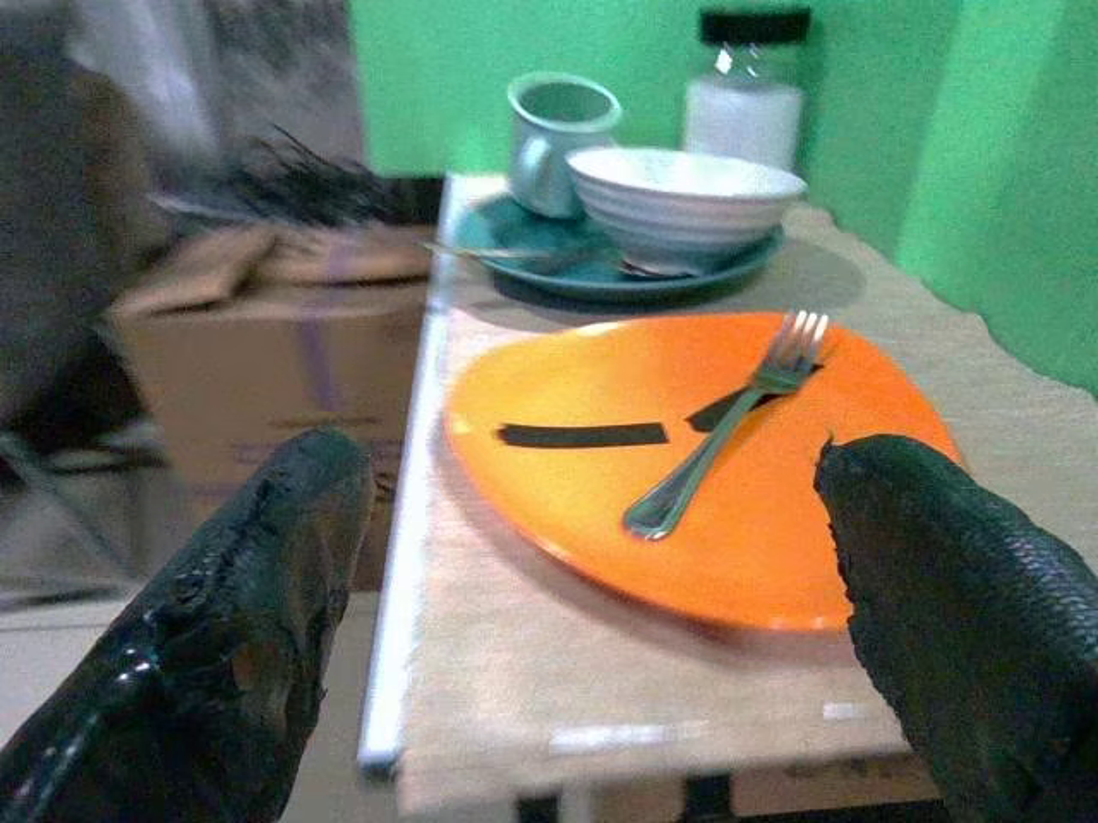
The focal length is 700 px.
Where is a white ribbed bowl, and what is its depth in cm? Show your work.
Pixel: (680, 213)
Edges: (587, 211), (784, 211)
Apparent size = 784 - 587 = 197 px
Actual size ≈ 11.2 cm
Distance = focal length * actual size / apparent size = 700 * 11.2 / 197 = 39.8 cm
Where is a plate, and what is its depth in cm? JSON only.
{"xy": [570, 420], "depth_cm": 30.3}
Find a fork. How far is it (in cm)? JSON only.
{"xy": [783, 369], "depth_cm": 32.9}
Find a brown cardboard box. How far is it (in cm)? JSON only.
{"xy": [321, 369], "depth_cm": 79.7}
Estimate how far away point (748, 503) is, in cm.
25.7
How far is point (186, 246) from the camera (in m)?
0.882
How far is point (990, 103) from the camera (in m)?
0.360
